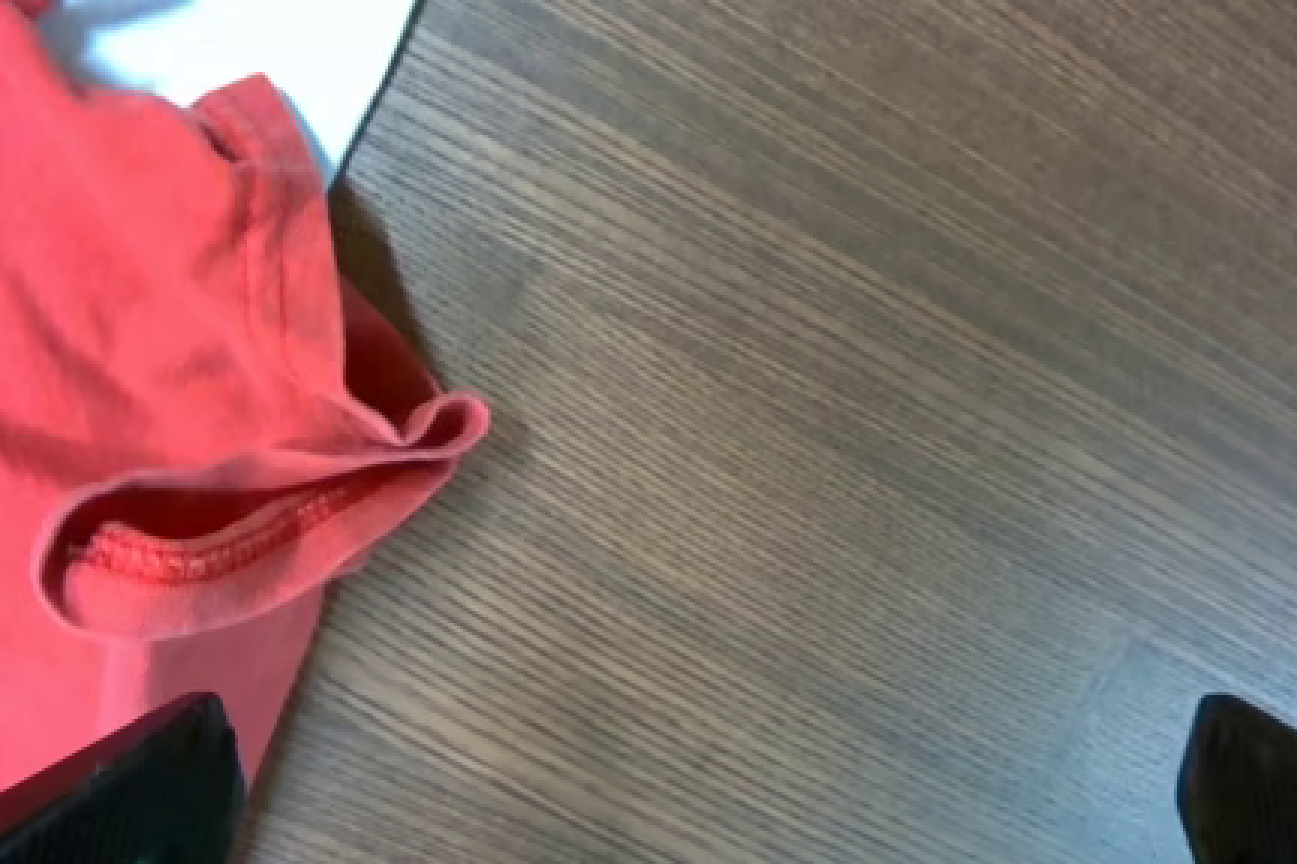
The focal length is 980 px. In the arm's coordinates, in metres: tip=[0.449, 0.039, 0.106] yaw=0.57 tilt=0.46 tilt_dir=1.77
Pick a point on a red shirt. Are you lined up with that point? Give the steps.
Red shirt: at (103, 422)
Spot straight below the gripper: (616, 539)
Gap right in the picture ≈ -0.096 m
Gap up in the picture ≈ 0.026 m
Picture right, in the arm's axes = (cos(yaw), sin(yaw)) = (cos(0.57), sin(0.57)) = (0.842, 0.540)
Picture up, in the arm's axes = (-sin(yaw), cos(yaw)) = (-0.540, 0.842)
Move = gap right × picture right + gap up × picture up = -0.096 × (0.842, 0.540) + 0.026 × (-0.540, 0.842) = (-0.095, -0.030) m
Target = tip + move = (0.449, 0.039) + (-0.095, -0.030) = (0.354, 0.009) m
Length of the move = √((-0.095)² + (-0.030)²) = 0.100 m
Lined up (within 0.02 m)? 0.100 ≥ 0.02, so no
